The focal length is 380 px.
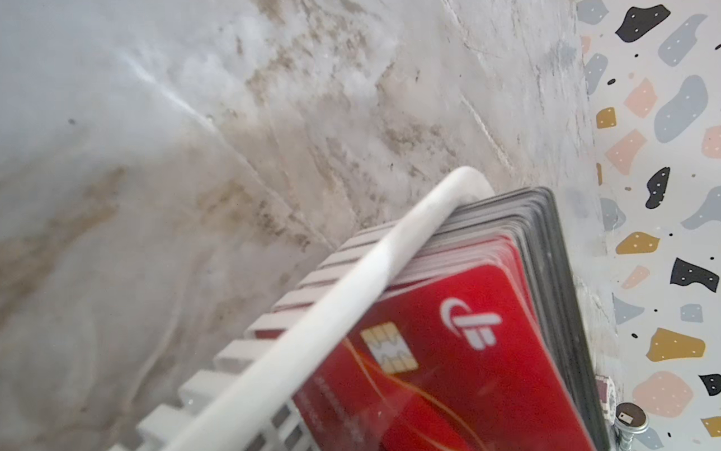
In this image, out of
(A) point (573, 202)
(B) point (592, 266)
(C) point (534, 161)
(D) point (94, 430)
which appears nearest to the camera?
(D) point (94, 430)

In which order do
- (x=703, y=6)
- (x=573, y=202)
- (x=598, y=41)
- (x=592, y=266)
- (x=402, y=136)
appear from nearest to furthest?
(x=402, y=136) < (x=573, y=202) < (x=592, y=266) < (x=703, y=6) < (x=598, y=41)

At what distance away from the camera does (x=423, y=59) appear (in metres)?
0.17

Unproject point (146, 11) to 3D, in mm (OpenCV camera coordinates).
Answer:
(-47, -43, 84)

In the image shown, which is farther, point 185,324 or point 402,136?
point 402,136

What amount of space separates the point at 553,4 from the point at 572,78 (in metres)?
0.06

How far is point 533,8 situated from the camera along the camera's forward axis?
304mm

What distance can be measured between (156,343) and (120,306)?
0.40 inches

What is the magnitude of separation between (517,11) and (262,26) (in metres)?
0.23

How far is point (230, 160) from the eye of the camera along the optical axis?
0.09 m

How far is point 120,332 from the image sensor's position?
0.07m

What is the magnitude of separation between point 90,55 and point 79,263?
0.04m

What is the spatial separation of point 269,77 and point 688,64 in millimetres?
497

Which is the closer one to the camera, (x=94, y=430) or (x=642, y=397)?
(x=94, y=430)

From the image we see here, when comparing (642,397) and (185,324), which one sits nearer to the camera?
(185,324)

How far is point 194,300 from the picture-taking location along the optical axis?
0.268ft

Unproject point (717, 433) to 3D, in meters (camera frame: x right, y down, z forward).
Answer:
(0.415, 0.230, 0.449)

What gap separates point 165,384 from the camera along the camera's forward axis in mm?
74

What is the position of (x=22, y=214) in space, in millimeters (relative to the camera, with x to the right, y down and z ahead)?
(-59, -2, 62)

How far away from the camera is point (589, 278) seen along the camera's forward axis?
0.35m

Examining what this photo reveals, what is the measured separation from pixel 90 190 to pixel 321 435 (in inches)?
2.99

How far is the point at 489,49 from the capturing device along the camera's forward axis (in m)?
0.23

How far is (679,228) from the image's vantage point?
449 mm
